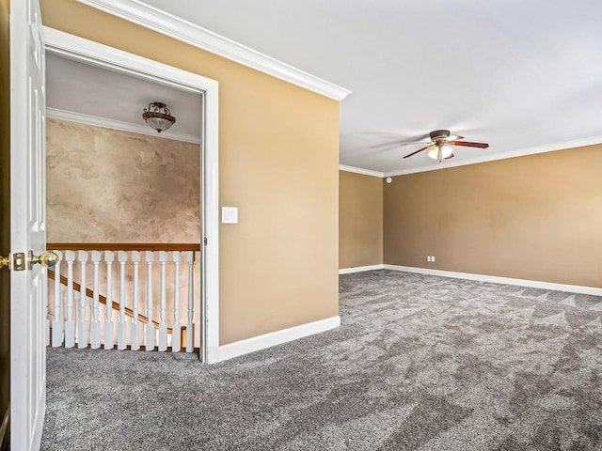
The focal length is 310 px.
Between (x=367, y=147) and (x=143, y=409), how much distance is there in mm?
4640

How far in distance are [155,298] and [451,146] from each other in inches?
185

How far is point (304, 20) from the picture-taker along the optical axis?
2.03m

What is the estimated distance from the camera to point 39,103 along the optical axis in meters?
1.52

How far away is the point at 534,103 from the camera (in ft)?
11.1

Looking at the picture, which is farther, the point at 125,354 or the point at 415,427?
the point at 125,354

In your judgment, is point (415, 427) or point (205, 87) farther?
point (205, 87)

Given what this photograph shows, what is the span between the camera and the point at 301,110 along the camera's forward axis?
2.84 meters

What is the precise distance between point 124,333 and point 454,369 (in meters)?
2.59

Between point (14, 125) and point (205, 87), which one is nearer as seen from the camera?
point (14, 125)

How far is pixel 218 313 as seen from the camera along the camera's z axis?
233cm

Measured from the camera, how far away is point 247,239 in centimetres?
250

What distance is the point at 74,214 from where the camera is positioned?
11.9 ft

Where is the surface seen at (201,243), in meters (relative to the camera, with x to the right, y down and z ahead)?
(-0.74, 0.14, 2.33)

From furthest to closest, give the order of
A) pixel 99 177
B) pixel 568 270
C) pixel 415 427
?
pixel 568 270 > pixel 99 177 > pixel 415 427

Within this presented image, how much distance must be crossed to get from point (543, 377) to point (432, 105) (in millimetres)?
2734

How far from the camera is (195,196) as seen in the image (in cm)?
459

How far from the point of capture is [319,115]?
9.79 ft

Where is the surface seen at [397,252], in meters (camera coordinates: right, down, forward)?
(2.22, 0.62, 7.19)

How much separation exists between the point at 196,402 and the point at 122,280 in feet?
4.97

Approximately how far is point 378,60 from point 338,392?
8.11 ft

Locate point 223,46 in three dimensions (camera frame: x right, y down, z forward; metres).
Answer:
(-0.58, -1.33, 2.32)

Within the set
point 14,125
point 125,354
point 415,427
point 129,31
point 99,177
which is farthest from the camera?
point 99,177
